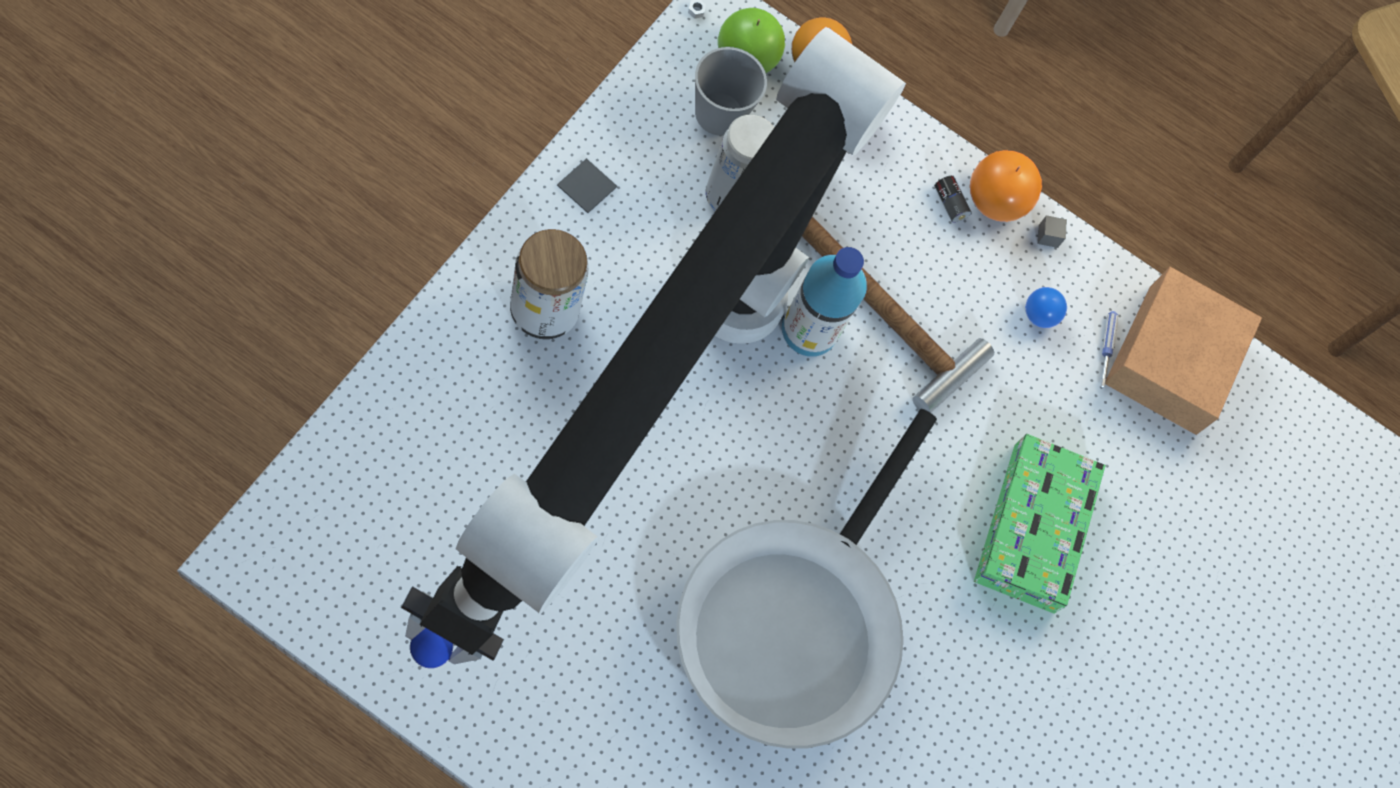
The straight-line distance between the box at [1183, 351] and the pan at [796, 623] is 1.8 feet.
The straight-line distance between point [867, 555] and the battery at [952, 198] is 1.5 feet.
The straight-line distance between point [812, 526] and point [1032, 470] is 0.9 feet.
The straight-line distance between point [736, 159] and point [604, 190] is 0.6 feet.
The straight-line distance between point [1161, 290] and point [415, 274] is 4.2 feet.
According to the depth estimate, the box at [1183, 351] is 6.2 feet from the camera.
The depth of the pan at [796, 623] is 5.8 feet.
